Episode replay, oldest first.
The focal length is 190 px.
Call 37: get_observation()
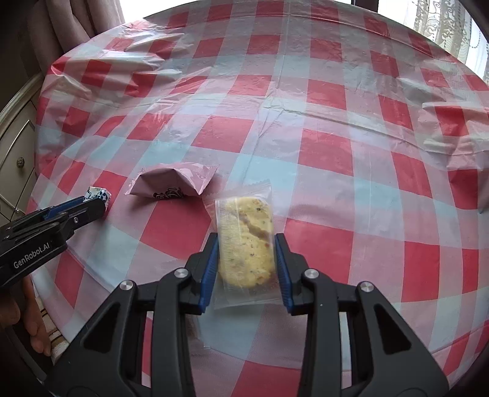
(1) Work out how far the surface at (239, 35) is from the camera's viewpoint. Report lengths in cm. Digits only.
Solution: 27.2
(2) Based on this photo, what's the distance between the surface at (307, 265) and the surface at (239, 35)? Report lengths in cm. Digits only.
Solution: 38.9
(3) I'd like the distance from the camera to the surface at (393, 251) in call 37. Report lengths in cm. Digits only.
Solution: 11.5
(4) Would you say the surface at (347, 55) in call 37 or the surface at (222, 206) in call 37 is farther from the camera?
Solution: surface at (347, 55) in call 37
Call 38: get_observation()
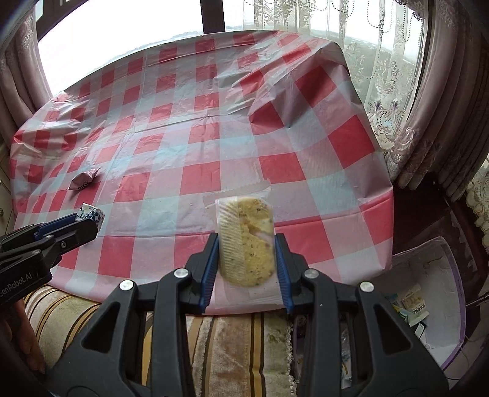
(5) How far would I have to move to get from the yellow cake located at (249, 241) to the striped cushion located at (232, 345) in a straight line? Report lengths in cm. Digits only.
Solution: 9.2
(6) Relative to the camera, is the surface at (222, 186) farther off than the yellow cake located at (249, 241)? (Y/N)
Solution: Y
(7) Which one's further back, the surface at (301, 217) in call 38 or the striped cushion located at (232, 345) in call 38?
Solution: surface at (301, 217) in call 38
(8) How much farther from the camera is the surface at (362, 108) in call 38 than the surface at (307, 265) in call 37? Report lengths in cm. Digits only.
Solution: 12.4
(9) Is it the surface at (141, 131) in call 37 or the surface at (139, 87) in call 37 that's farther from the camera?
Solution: surface at (139, 87) in call 37
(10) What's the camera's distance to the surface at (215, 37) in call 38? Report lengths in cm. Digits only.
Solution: 40.8
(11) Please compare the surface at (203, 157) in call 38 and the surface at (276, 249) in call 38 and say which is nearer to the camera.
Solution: surface at (276, 249) in call 38
